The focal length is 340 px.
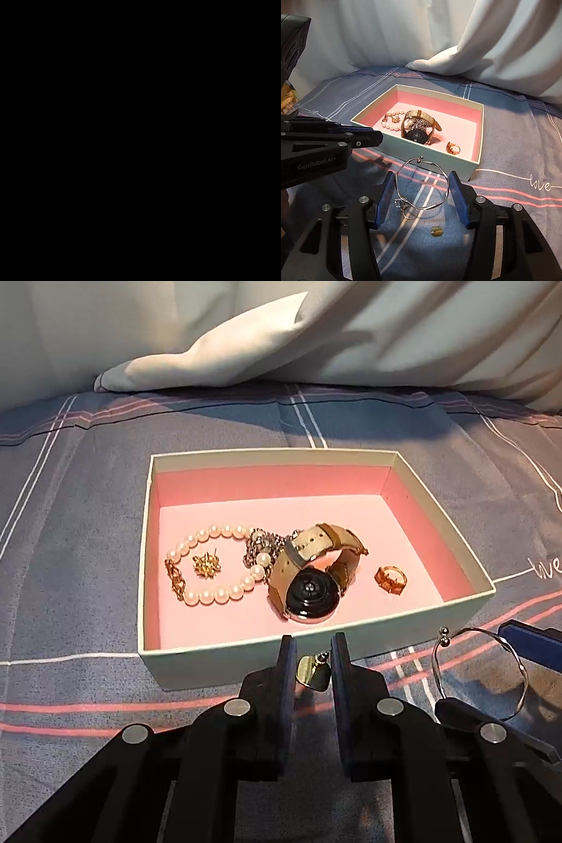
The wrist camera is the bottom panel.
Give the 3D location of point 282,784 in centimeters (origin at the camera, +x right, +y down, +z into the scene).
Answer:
(-0.2, 11.2, 14.3)

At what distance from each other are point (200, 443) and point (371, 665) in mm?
257

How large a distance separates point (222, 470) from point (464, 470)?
0.865 feet

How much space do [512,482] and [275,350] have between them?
308 mm

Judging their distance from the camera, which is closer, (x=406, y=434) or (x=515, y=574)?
(x=515, y=574)

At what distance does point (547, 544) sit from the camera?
0.271 metres

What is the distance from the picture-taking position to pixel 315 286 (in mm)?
207

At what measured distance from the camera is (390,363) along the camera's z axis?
0.328 metres

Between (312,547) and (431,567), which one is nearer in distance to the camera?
(312,547)

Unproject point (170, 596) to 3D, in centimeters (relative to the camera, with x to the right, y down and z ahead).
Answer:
(-7.1, 2.2, 20.7)

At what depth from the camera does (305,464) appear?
0.257m

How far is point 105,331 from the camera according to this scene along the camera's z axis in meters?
0.302

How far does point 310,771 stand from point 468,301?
1.586 feet

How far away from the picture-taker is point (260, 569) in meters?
0.216

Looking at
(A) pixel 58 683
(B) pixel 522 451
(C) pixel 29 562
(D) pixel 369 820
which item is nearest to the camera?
(D) pixel 369 820

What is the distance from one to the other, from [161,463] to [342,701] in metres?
0.206

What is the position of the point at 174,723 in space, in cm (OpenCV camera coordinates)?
(-5.8, 8.5, 15.7)

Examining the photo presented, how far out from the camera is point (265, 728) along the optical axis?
0.076 metres

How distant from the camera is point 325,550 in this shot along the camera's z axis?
17.2 centimetres

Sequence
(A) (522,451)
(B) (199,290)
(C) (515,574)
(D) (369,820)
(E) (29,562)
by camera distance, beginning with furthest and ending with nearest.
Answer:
1. (A) (522,451)
2. (B) (199,290)
3. (C) (515,574)
4. (E) (29,562)
5. (D) (369,820)

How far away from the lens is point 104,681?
16.4 cm

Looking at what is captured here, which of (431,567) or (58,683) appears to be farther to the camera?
(431,567)

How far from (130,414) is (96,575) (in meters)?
0.237
